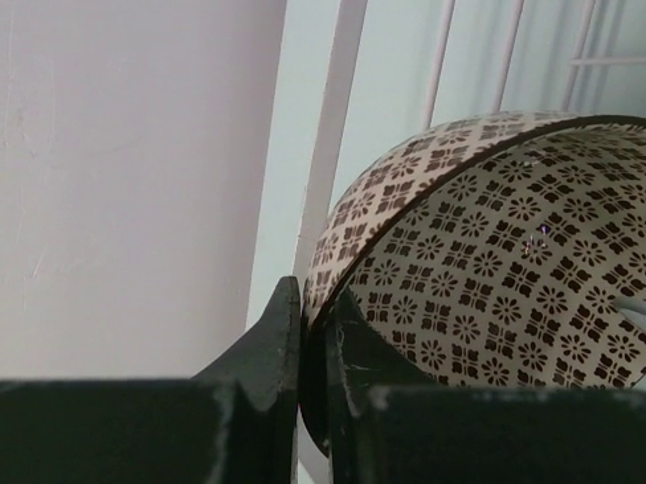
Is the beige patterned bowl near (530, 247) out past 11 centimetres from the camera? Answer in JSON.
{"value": true}
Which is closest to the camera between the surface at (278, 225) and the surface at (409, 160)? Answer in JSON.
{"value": "surface at (409, 160)"}
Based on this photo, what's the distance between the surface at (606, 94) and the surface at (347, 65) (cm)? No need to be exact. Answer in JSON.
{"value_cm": 22}
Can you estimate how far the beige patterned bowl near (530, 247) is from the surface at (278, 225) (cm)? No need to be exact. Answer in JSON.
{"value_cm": 33}
